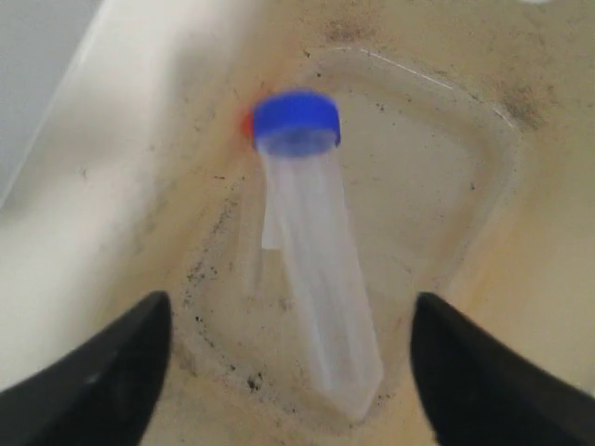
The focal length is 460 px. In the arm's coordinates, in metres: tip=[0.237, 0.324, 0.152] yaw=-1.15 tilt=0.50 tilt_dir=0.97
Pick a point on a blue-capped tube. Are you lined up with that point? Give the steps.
Blue-capped tube: at (316, 280)
Spot straight below the gripper: (363, 275)
Gap right in the picture: about -0.028 m
Gap up in the picture: about -0.003 m
Picture right, in the arm's axes = (cos(yaw), sin(yaw)) = (cos(-1.15), sin(-1.15)) = (0.408, -0.913)
Picture up, in the arm's axes = (-sin(yaw), cos(yaw)) = (0.913, 0.408)
Move = gap right * picture right + gap up * picture up = -0.028 * (0.408, -0.913) + (-0.003) * (0.913, 0.408) = (-0.014, 0.024) m
Goal = tip + move = (0.237, 0.324) + (-0.014, 0.024) = (0.223, 0.348) m
Length of the move = sqrt((-0.014)^2 + 0.024^2) = 0.028 m
Lined up (within 0.02 m)? 0.028 >= 0.02, so no
